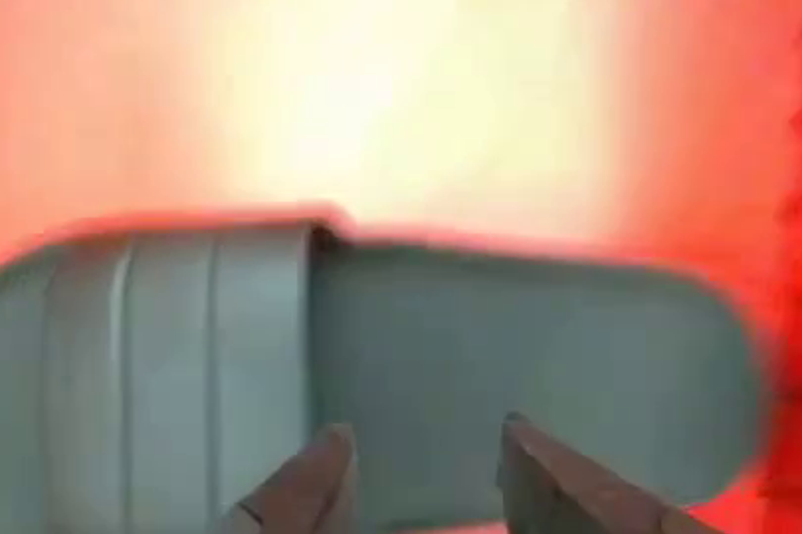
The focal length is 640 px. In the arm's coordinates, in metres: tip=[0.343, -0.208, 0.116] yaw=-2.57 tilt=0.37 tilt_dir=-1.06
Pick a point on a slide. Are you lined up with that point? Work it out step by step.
Slide: at (123, 376)
Spot straight below the gripper: (393, 408)
Gap right in the image ≈ -0.069 m
Gap up in the image ≈ 0.010 m
Image right, in the arm's axes = (cos(yaw), sin(yaw)) = (cos(-2.57), sin(-2.57)) = (-0.841, -0.541)
Image up, in the arm's axes = (-sin(yaw), cos(yaw)) = (0.541, -0.841)
Move = gap right × image right + gap up × image up = -0.069 × (-0.841, -0.541) + 0.010 × (0.541, -0.841) = (0.063, 0.029) m
New position = tip + move = (0.343, -0.208) + (0.063, 0.029) = (0.406, -0.179) m
Length of the move = √(0.063² + 0.029²) = 0.069 m
Lined up (within 0.02 m)? 0.069 ≥ 0.02, so no
